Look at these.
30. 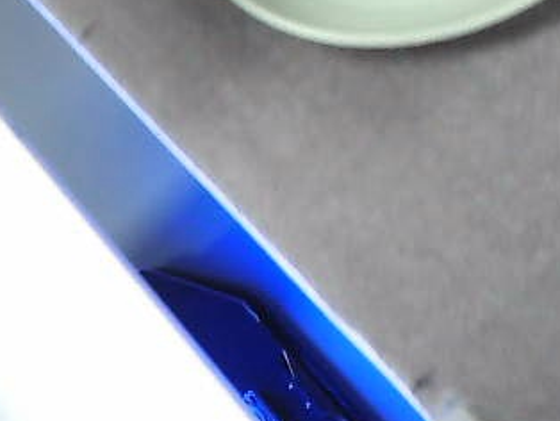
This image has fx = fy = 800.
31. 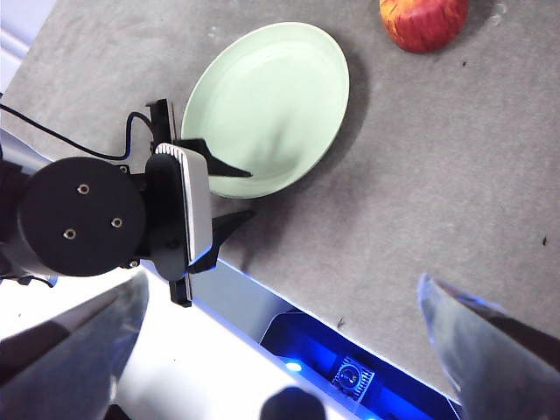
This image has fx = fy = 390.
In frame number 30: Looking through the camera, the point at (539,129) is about 325mm away.
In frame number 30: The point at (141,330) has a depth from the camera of 331mm.
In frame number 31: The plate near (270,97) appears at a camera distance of 437mm.
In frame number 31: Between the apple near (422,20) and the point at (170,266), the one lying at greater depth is the apple near (422,20).
